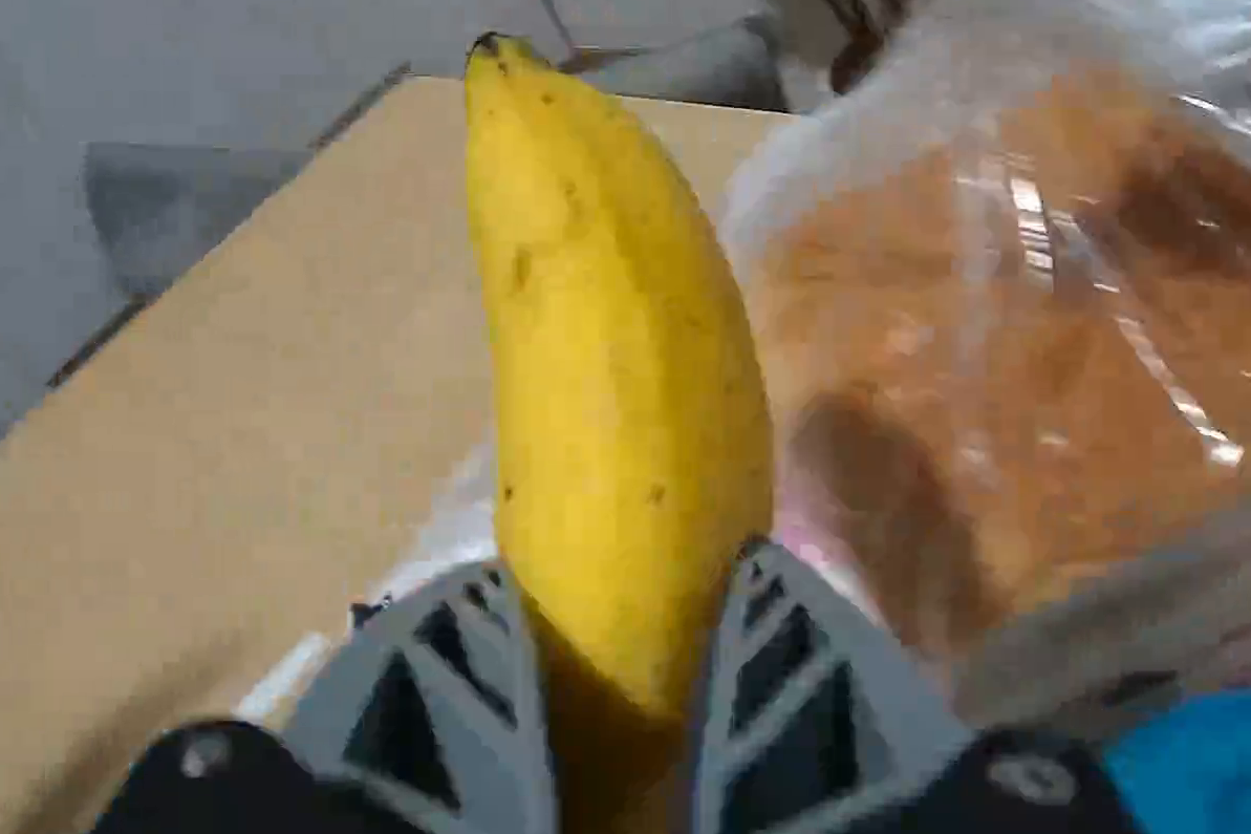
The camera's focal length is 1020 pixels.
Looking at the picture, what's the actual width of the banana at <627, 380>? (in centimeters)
3.2 centimeters, roughly.
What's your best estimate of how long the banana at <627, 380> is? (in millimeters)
around 76 millimeters
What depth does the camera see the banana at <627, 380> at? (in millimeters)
About 113 millimeters from the camera.
